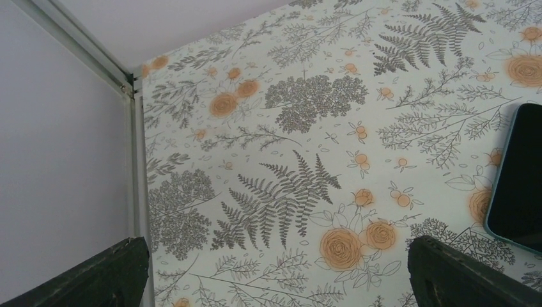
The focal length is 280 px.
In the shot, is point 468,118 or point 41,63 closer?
point 468,118

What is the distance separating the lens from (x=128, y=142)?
1.405ft

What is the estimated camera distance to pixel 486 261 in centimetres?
24.0

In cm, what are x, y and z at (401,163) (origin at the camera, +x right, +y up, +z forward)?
(13.8, -1.1, 29.4)

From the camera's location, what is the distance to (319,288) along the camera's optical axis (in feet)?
0.85

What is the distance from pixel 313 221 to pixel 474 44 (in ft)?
0.96

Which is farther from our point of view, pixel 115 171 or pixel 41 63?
pixel 115 171

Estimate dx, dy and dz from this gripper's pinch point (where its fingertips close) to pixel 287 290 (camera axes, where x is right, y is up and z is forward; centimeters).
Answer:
(1.3, -9.8, 17.0)

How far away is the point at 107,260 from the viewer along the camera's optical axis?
7.3 cm

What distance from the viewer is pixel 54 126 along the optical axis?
0.32 meters

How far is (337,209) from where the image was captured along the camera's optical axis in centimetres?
28.8

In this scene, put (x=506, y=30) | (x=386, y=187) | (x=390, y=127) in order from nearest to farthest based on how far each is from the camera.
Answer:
1. (x=386, y=187)
2. (x=390, y=127)
3. (x=506, y=30)

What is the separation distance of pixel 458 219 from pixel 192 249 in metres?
0.27

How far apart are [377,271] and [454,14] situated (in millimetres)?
343

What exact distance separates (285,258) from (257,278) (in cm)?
3.4

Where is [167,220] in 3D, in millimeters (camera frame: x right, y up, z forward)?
(-124, -81, 326)

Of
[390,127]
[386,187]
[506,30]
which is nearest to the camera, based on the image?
[386,187]

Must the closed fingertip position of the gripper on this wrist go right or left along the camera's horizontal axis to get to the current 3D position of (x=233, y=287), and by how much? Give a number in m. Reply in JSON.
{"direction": "left", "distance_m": 0.041}

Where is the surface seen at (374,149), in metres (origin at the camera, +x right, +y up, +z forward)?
(0.114, 0.003, 0.307)

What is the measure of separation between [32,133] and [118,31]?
21.8 cm

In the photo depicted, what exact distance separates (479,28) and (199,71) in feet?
1.25

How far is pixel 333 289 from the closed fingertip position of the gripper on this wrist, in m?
0.20

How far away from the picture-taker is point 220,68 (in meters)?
0.42

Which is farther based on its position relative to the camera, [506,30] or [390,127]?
[506,30]

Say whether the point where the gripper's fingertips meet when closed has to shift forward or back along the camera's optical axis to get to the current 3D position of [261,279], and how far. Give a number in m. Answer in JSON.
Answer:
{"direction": "forward", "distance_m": 0.180}

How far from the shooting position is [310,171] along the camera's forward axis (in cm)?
31.3

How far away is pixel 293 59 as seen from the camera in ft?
1.28
